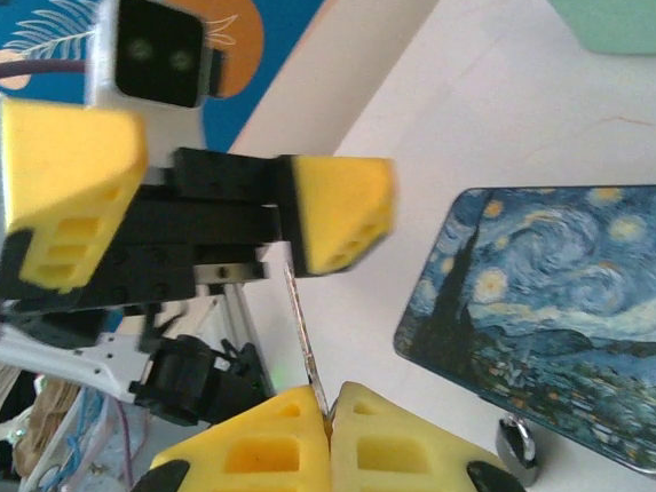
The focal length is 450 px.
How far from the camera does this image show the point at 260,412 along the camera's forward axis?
0.079 m

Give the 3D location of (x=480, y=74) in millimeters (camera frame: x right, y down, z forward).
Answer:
(172, -193, 508)

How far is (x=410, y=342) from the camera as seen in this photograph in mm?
299

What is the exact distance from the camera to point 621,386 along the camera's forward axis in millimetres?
192

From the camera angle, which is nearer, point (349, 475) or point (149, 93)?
point (349, 475)

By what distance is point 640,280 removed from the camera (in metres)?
0.205

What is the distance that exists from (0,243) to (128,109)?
99mm

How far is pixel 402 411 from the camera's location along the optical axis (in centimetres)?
8.0

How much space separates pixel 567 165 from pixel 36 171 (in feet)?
1.204

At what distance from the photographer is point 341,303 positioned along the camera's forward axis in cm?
51.2

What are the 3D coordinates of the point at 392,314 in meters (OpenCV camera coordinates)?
(0.063, 0.067, 0.440)

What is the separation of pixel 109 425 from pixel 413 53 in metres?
0.785

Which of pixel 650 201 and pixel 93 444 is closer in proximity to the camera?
pixel 650 201

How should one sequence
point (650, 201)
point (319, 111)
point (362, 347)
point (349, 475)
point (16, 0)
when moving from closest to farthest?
1. point (349, 475)
2. point (650, 201)
3. point (362, 347)
4. point (16, 0)
5. point (319, 111)

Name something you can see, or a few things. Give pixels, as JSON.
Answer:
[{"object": "key", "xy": [301, 319]}]

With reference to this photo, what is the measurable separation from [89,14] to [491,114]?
0.541 m

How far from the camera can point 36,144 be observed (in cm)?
10.6

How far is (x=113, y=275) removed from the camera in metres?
0.167
